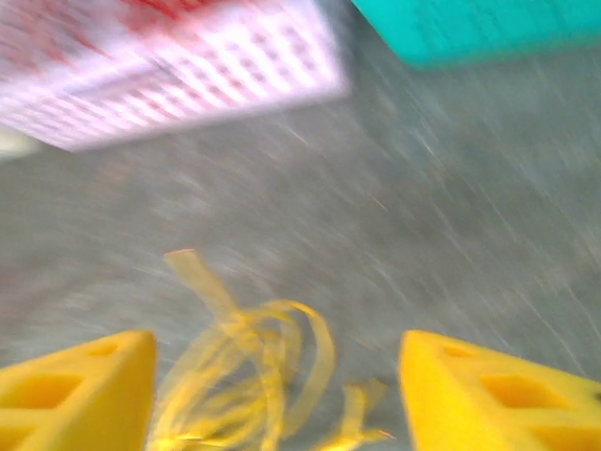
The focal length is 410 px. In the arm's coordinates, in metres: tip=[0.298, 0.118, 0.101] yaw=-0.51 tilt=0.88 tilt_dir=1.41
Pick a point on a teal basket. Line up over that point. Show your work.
Teal basket: at (443, 5)
Where the gripper would land: (372, 349)
Error right in the picture ≈ 0.050 m
Error up in the picture ≈ 0.129 m
Picture right, in the arm's axes = (cos(yaw), sin(yaw)) = (cos(-0.51), sin(-0.51)) = (0.873, -0.488)
Picture up, in the arm's axes = (-sin(yaw), cos(yaw)) = (0.488, 0.873)
Move = error right × picture right + error up × picture up = 0.050 × (0.873, -0.488) + 0.129 × (0.488, 0.873) = (0.107, 0.088) m
New position = tip + move = (0.298, 0.118) + (0.107, 0.088) = (0.405, 0.206) m
Length of the move = √(0.107² + 0.088²) = 0.139 m
Lined up before the move (within 0.02 m)? 0.139 ≥ 0.02, so no
